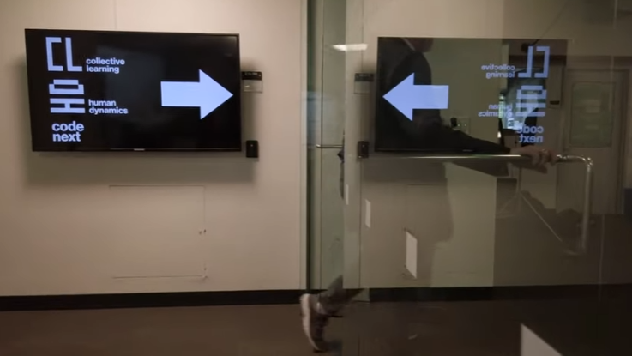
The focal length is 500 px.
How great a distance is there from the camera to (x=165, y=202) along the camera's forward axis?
3300mm

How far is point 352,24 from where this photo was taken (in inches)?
111

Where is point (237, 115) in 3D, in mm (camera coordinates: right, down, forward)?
(-499, -396, 3165)

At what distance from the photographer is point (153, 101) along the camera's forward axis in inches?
123

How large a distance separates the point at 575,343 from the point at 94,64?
3.25m

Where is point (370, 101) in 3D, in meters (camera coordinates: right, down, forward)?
(0.35, -0.48, 3.16)

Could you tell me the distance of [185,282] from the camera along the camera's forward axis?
3372 millimetres

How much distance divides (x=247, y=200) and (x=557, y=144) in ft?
6.57

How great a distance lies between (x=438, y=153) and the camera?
3178 mm

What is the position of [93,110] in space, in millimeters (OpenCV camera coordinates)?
(-1366, -417, 3079)

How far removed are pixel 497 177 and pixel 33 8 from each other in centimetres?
311

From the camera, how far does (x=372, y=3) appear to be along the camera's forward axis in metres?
3.05

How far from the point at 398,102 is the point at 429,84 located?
226 millimetres

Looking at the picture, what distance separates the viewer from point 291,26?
3.27 metres

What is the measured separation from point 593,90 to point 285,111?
1908 millimetres

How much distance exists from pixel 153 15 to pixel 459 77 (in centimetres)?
196

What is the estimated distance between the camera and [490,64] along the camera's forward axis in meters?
3.09

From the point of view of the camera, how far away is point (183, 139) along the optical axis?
10.4 ft
